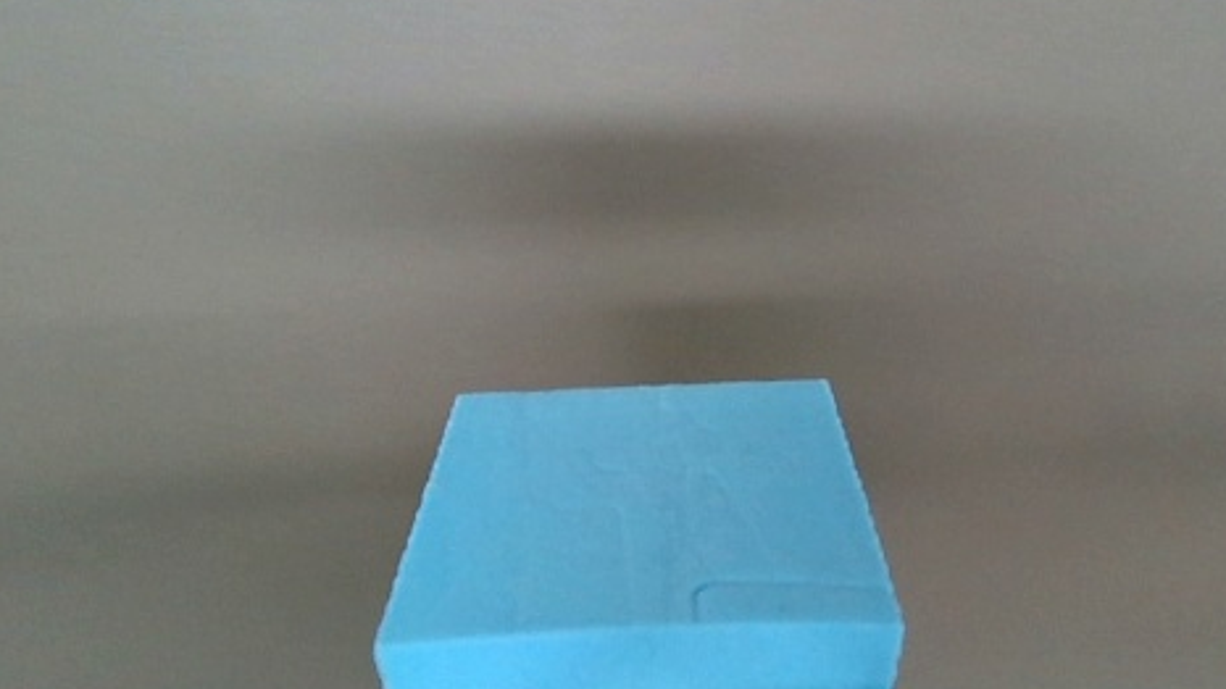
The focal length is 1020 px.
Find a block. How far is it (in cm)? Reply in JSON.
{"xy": [640, 637], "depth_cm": 12.6}
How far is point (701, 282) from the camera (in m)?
0.315
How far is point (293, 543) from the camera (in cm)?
32.3
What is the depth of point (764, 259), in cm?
31.5
